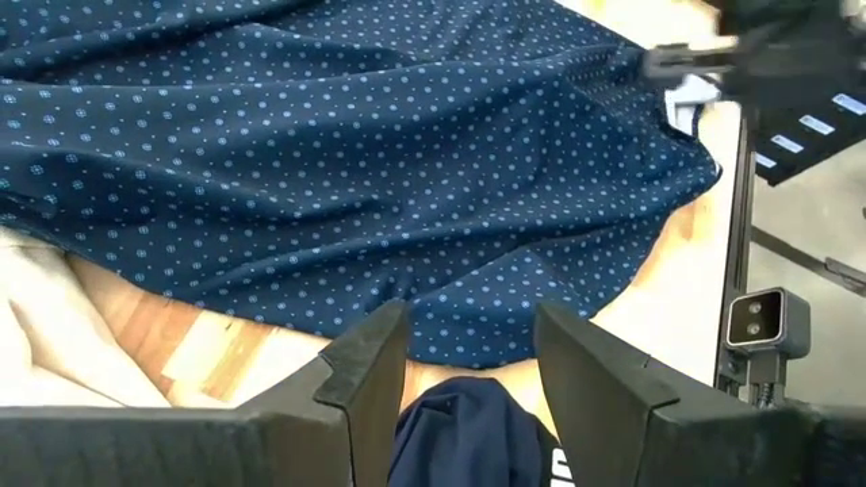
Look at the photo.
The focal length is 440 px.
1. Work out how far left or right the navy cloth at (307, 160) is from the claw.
10.1 centimetres to the left
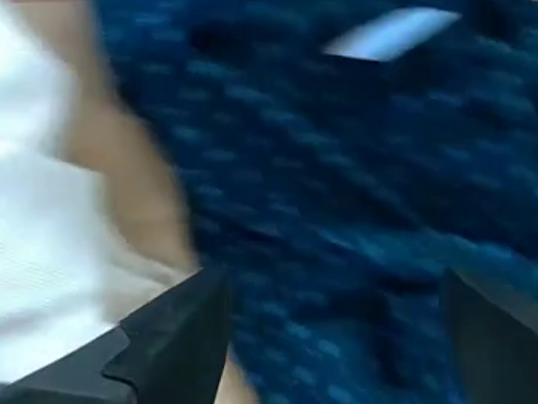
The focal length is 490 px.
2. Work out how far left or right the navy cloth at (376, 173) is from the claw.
2.7 centimetres to the right
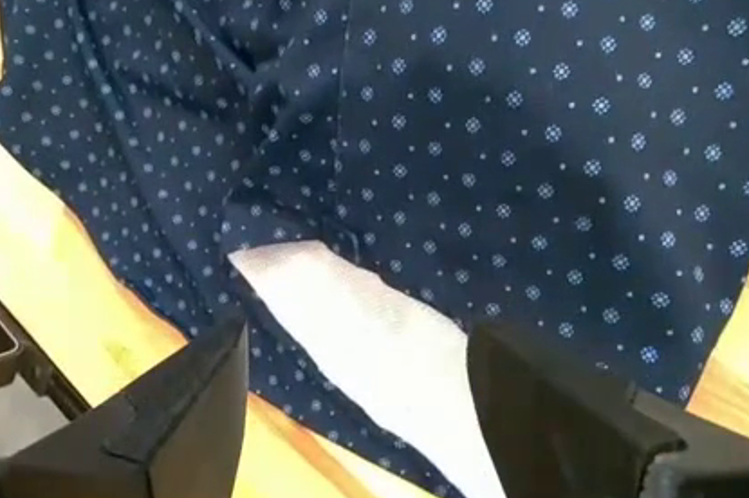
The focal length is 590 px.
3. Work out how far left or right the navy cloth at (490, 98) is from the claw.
4.9 centimetres to the right
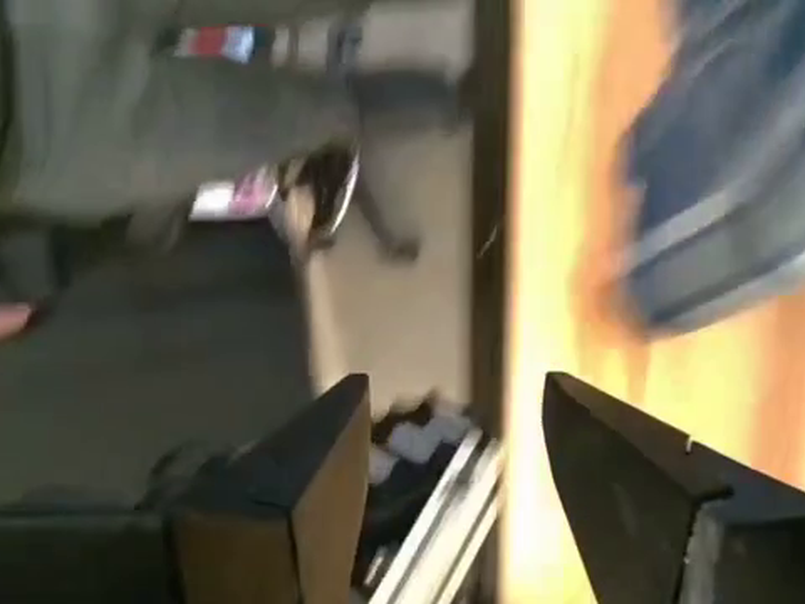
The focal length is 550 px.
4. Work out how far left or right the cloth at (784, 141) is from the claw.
7.9 centimetres to the right
